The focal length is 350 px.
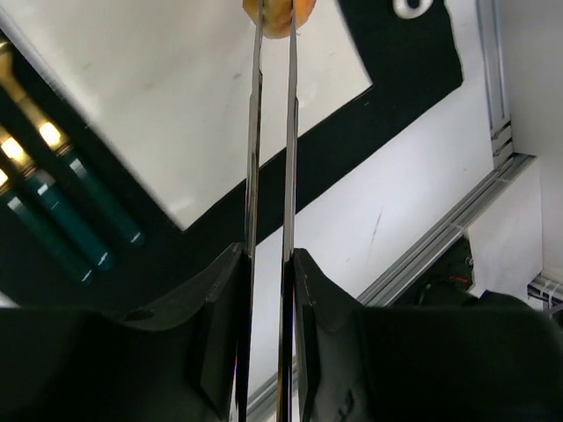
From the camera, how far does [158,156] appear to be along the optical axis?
24.5 centimetres

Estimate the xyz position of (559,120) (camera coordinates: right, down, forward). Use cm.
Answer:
(38.8, -13.2, 47.8)

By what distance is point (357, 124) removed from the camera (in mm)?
337

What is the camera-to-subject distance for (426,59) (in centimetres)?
35.6

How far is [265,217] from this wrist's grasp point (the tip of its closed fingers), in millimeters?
168

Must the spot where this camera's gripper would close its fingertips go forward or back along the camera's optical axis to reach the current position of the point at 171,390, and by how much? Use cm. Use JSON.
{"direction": "back", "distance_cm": 8.8}

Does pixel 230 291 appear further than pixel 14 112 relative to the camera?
No

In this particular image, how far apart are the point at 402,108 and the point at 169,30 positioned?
0.24 m

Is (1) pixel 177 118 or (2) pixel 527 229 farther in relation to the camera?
(2) pixel 527 229

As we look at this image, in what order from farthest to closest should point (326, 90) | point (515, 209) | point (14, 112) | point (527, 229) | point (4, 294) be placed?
1. point (527, 229)
2. point (515, 209)
3. point (326, 90)
4. point (4, 294)
5. point (14, 112)

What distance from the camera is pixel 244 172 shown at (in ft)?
0.93

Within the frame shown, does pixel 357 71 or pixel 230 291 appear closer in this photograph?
pixel 230 291

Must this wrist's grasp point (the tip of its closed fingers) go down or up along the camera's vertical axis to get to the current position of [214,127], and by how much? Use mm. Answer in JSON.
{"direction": "up", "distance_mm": 83}

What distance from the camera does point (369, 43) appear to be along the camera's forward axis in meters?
0.32

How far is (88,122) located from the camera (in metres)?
0.22

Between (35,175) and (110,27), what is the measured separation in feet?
0.34

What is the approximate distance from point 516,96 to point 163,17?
1.620 feet

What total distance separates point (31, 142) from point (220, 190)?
12.7 centimetres

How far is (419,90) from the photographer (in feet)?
1.20

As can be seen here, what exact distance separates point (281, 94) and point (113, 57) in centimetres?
12.5

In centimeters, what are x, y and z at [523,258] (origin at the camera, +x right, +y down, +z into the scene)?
(44.7, 8.3, 63.1)

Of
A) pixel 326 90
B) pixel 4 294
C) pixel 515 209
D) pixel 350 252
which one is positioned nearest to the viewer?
pixel 4 294

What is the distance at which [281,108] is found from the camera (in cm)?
28.6

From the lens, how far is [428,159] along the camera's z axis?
0.42 metres

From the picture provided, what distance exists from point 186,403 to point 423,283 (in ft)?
1.54

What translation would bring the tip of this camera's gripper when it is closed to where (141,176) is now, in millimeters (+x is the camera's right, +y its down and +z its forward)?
(-92, -43, 91)

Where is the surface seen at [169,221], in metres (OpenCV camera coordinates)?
(-0.088, 0.005, 0.269)
